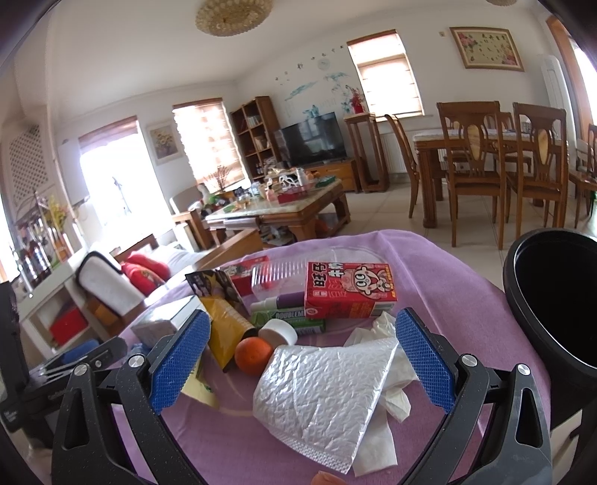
Tell me how far into the scene the spot at 442,305 sits, measured from the camera. In meters, please. Reply in plain English.
=> From the viewpoint of this photo, the spot at 442,305 is 0.182 m away.
Which is nearer to us in this shot, the spot at 208,148 or the silver padded envelope at 321,388? Reply in plain English.
=> The spot at 208,148 and the silver padded envelope at 321,388 differ in depth, and the closer of them is the silver padded envelope at 321,388.
Please tell me the depth of the spot at 190,227 as seen from the camera. In meters, please. Reply in plain English.
=> The distance from the camera to the spot at 190,227 is 2.774 m.
Which is at a greater distance from the camera, the spot at 404,203 or the spot at 377,350? Reply in plain English.
=> Between the spot at 377,350 and the spot at 404,203, the one that lies farther from the camera is the spot at 404,203.
Compute the norm of the vector from the spot at 404,203 to the spot at 442,305. In meters, please. Reply in plain English.
=> The real-world distance between the spot at 404,203 and the spot at 442,305 is approximately 2.379 m.
